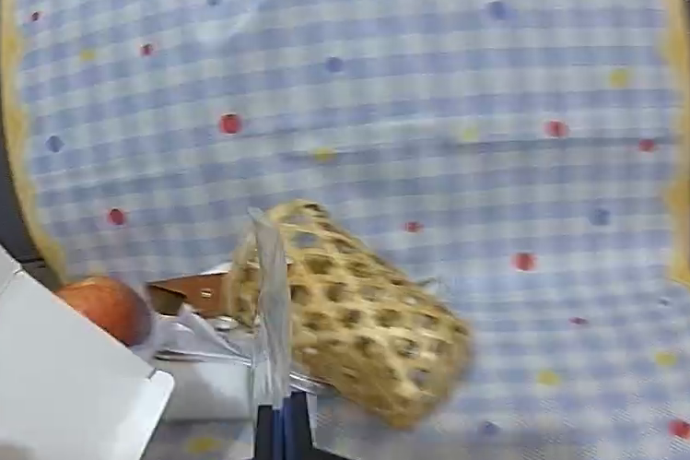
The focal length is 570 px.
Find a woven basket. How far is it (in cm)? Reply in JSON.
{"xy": [372, 332], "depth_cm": 29.1}
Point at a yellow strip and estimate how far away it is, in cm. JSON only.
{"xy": [8, 41], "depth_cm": 43.9}
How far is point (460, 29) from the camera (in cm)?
37.3
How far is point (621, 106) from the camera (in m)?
0.362
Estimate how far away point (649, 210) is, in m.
0.394
